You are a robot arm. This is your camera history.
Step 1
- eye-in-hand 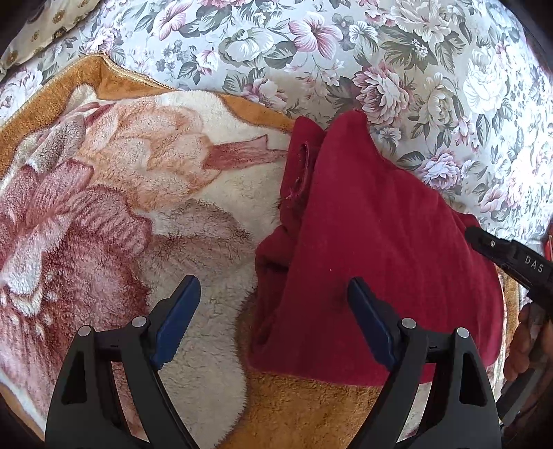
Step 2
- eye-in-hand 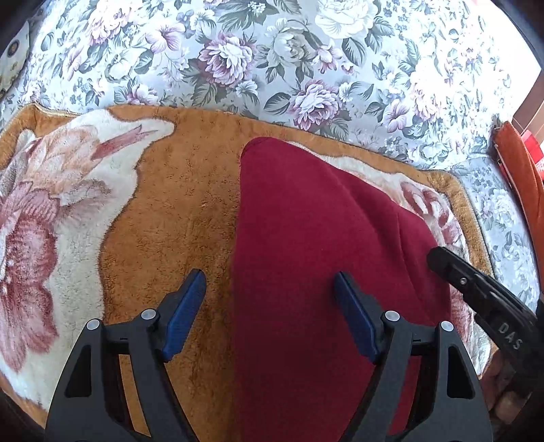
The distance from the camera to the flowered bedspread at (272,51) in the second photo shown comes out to 22.6 cm.
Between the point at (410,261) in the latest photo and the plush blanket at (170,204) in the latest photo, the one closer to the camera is the point at (410,261) in the latest photo.
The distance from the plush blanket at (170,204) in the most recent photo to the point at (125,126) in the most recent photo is 16.9 cm.
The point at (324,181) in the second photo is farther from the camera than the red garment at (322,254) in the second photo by 2.8 cm.
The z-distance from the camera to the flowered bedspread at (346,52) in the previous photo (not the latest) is 17.9 cm.
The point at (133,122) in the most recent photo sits 23.2 cm from the camera.
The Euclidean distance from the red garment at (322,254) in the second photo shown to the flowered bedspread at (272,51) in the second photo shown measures 28.5 cm.
